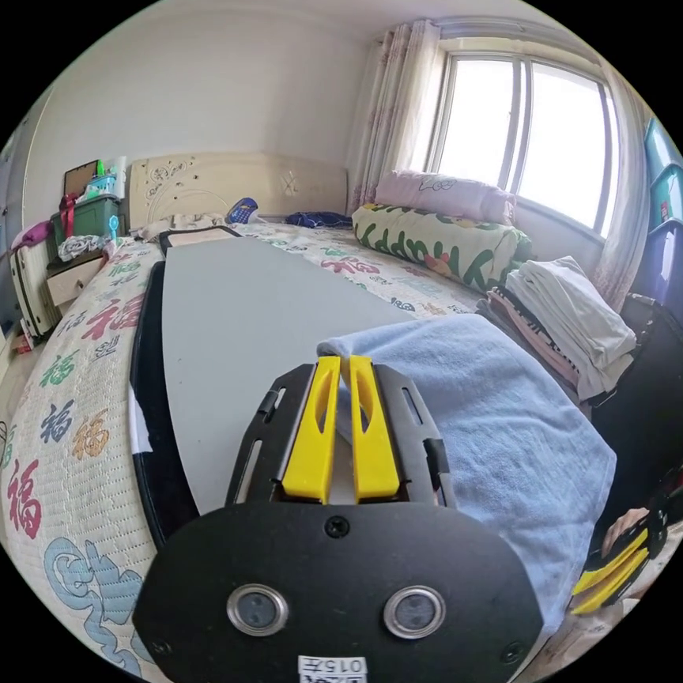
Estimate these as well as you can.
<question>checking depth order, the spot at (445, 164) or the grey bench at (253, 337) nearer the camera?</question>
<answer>grey bench at (253, 337)</answer>
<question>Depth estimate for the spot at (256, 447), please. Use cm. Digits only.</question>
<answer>7.1</answer>
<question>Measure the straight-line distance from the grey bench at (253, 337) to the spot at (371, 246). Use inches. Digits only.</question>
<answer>46.0</answer>
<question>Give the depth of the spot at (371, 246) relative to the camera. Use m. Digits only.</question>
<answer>1.304</answer>
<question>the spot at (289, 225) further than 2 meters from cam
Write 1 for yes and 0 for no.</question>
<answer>0</answer>
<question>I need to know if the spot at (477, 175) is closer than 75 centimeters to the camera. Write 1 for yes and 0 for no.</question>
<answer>0</answer>
